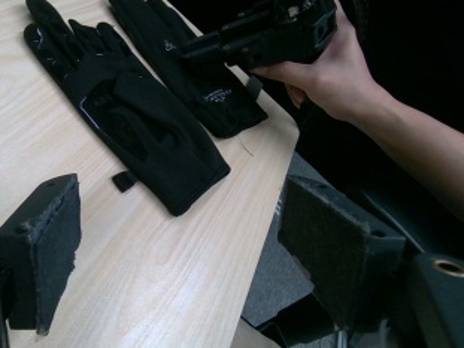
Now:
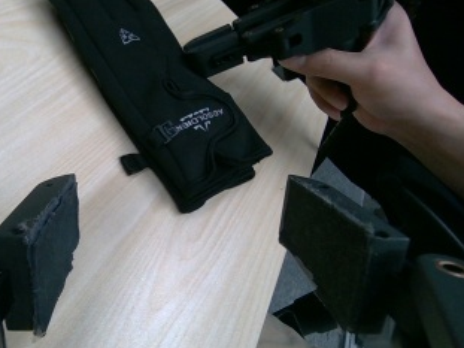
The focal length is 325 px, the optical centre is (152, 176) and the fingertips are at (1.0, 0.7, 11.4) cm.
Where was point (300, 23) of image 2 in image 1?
[260, 46]
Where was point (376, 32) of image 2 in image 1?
[325, 48]
